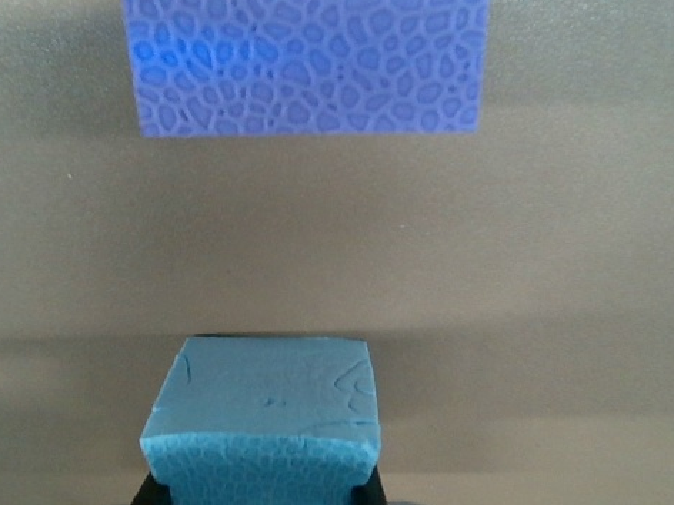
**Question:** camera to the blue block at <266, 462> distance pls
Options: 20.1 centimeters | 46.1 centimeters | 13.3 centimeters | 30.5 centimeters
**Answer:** 13.3 centimeters

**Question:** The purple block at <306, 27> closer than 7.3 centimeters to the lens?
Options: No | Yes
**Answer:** No

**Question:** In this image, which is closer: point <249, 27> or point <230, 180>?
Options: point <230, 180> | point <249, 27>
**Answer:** point <249, 27>

